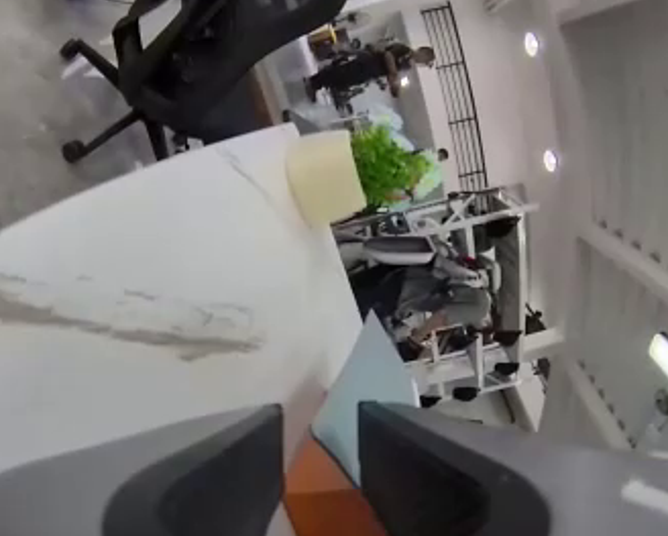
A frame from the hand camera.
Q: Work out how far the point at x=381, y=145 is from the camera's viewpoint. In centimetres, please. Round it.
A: The point at x=381, y=145 sits about 32 centimeters away.
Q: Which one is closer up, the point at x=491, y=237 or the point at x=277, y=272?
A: The point at x=277, y=272.
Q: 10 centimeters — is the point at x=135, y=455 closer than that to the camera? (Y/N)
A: Y
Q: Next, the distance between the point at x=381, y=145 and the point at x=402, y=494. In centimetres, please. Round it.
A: Around 32 centimeters, point to point.
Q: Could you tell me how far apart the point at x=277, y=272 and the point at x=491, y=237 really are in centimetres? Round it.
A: Roughly 236 centimeters in a straight line.
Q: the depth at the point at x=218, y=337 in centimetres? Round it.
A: The depth is 15 centimeters.
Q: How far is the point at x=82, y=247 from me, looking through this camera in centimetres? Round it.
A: Close to 8 centimeters.
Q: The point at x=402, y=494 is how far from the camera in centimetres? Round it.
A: Roughly 7 centimeters.
